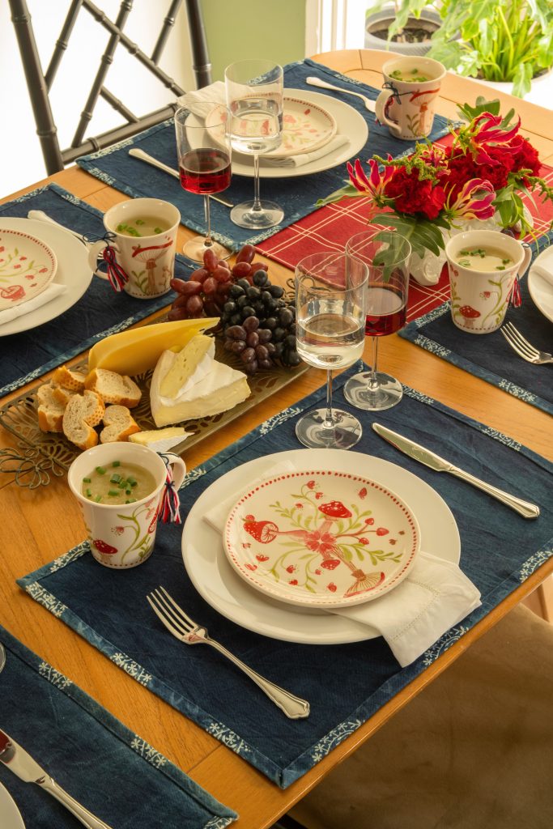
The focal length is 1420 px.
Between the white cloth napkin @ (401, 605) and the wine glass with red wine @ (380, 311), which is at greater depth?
wine glass with red wine
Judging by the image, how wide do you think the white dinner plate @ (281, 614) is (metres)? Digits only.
0.26
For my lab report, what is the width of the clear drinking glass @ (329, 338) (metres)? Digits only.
0.07
